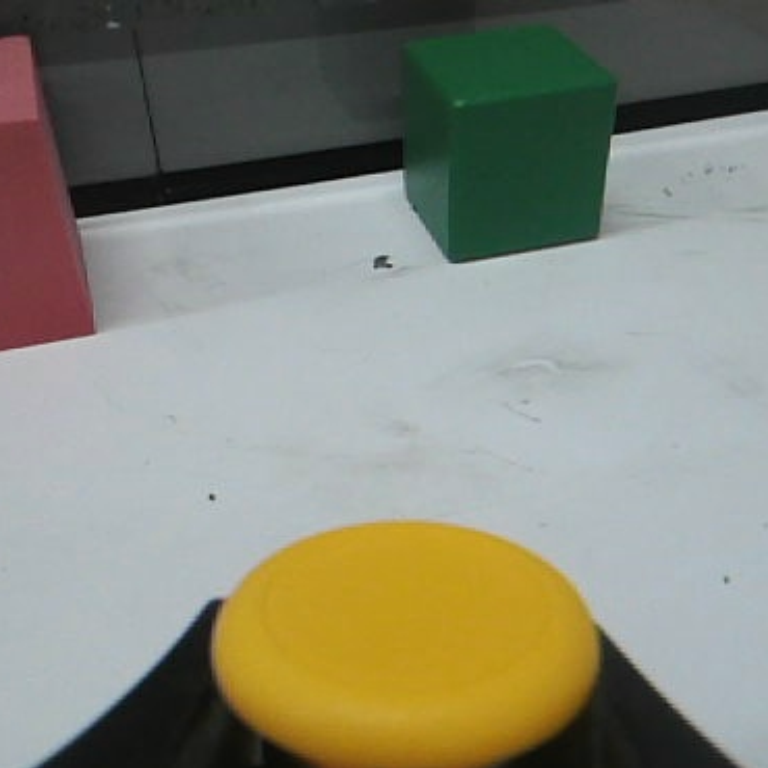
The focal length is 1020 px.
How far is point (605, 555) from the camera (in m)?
0.212
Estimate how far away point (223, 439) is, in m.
0.243
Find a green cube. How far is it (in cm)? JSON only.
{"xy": [507, 108], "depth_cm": 27.5}
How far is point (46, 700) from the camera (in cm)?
18.7
